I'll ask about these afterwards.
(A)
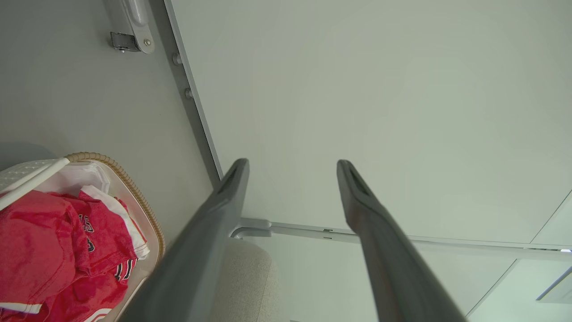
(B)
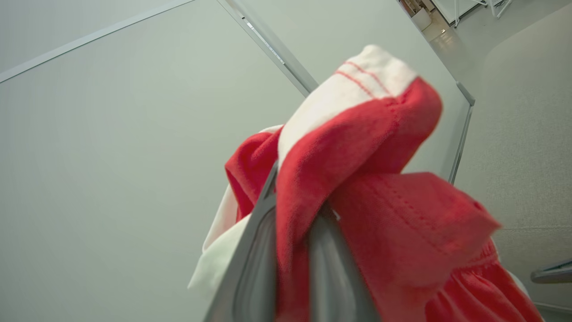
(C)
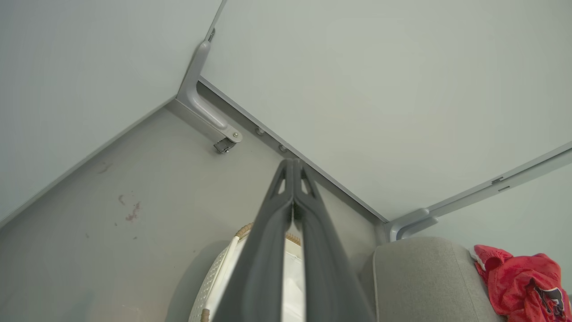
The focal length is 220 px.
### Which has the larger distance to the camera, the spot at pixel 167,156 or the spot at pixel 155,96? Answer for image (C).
The farther one is the spot at pixel 167,156.

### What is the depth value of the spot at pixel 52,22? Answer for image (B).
The camera is 43.2 centimetres from the spot at pixel 52,22.

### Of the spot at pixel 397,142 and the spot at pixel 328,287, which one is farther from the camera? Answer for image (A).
The spot at pixel 328,287 sits farther back.

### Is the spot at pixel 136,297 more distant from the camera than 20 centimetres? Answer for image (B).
yes

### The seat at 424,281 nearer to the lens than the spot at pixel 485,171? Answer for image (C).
yes

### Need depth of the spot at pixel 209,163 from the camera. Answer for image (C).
62.9 centimetres.

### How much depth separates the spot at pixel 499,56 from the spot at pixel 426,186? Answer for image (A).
24.6 centimetres, approximately.

